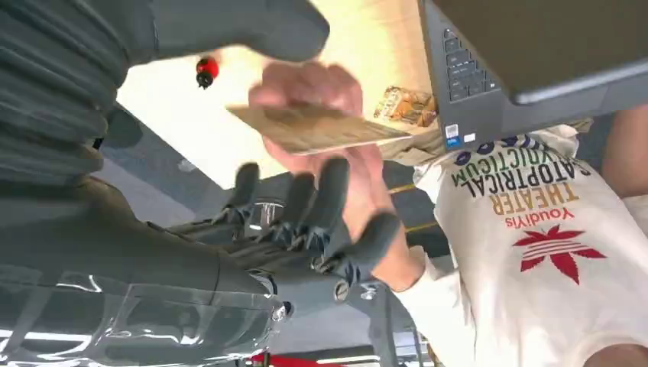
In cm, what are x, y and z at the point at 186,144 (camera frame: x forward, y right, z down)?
(47.8, -20.0, -5.9)

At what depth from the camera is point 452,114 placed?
42.4 cm

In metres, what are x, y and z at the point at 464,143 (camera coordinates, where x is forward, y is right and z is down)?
(0.478, 0.204, -0.062)

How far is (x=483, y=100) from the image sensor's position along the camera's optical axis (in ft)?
1.33

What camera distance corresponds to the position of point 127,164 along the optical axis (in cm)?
162.0

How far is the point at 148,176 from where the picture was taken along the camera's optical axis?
169.6 cm

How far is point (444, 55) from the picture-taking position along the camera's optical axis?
0.35m

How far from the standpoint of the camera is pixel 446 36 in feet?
1.09

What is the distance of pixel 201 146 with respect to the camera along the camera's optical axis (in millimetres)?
484

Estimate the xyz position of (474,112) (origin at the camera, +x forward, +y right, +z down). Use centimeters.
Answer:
(42.3, 19.2, -9.5)

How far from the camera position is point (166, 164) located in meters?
1.62

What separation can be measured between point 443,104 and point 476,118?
2.35 inches

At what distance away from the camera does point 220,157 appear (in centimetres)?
50.5
